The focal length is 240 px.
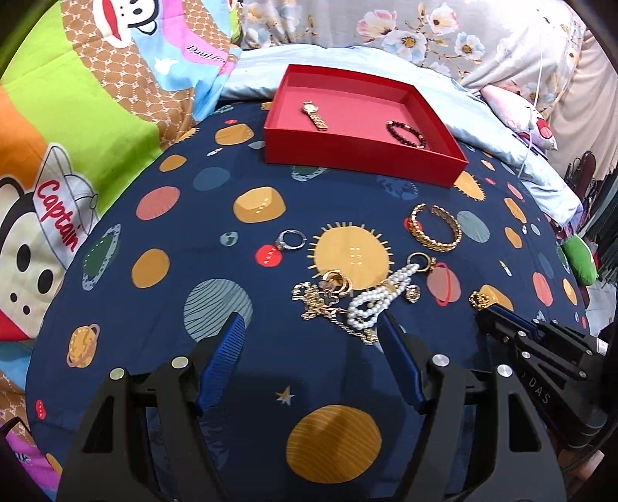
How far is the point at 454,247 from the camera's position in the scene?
0.201m

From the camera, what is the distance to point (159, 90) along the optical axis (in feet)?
0.935

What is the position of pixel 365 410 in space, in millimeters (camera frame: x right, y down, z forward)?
(34, 95, 115)

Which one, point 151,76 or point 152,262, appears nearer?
point 152,262

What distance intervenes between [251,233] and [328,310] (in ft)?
0.282

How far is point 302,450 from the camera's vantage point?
0.321ft

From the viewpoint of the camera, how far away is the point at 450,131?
38.7 cm

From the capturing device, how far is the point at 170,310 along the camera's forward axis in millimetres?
139

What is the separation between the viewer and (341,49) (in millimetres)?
815

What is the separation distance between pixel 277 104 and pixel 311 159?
10.8 cm

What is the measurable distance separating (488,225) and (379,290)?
0.653ft

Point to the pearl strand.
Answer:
[373, 301]

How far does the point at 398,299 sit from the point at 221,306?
0.125 meters

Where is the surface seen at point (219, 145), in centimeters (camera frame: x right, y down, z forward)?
(-11.7, -13.7, 27.2)

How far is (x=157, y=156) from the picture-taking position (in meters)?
0.260

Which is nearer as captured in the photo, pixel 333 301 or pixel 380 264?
pixel 333 301

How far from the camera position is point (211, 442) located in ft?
0.306

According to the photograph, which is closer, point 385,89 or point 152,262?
point 152,262
